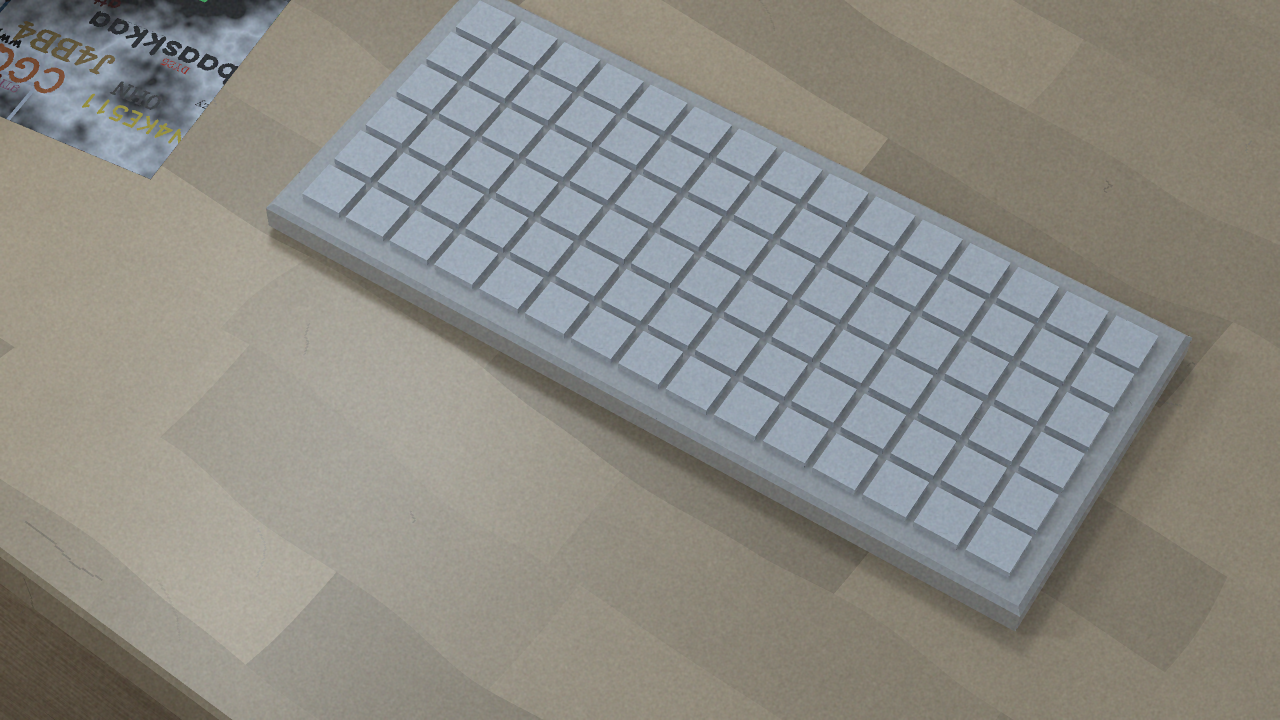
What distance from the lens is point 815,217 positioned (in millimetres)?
849

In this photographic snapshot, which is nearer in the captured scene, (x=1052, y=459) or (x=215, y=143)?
(x=1052, y=459)

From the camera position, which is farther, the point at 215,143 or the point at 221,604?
the point at 215,143

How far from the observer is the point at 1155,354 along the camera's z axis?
2.699ft

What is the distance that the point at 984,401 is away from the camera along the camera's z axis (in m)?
0.810

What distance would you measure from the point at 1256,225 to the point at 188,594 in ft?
1.320

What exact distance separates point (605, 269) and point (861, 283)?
89 mm

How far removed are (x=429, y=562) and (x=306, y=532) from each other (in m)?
0.042

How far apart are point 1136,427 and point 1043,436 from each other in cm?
3.4

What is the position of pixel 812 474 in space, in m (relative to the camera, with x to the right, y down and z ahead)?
(0.057, 0.038, 0.792)

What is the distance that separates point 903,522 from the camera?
30.81 inches

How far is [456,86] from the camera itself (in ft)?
2.897

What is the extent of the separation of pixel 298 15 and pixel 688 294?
205 mm

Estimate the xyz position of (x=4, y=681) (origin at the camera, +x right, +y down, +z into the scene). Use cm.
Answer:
(-45.2, 22.9, 170.7)

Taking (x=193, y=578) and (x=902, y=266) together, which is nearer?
(x=193, y=578)

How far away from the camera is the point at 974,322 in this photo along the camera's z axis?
829mm

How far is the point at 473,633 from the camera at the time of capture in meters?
0.772

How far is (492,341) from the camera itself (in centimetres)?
83.0

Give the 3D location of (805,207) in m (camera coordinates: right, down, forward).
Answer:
(0.059, -0.054, 0.856)

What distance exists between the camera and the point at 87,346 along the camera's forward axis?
0.832 metres

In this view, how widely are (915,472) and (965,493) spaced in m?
0.018
